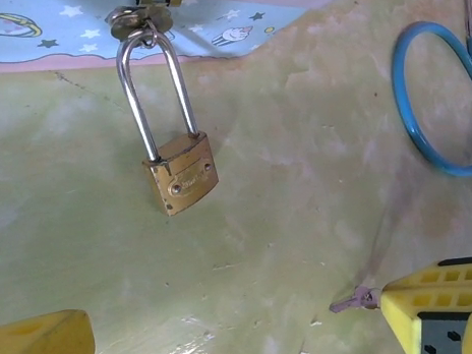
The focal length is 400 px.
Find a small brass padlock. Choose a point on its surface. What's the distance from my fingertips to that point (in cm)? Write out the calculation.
Where the fingertips would meet: at (277, 306), depth: about 9.5 cm
Small brass padlock: at (181, 169), depth: about 16.3 cm
Forward = object depth - fingertip depth = 16.3 - 9.5 = 6.8 cm
Right of the fingertips: about -3.8 cm
Down from the fingertips: about -3.5 cm
Distance = sqrt(forward^2 + right^2 + down^2) = sqrt(6.8^2 + (-3.8)^2 + (-3.5)^2) = 8.5 cm
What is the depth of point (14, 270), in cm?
13.8
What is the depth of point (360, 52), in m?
0.292
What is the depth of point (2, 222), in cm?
13.8
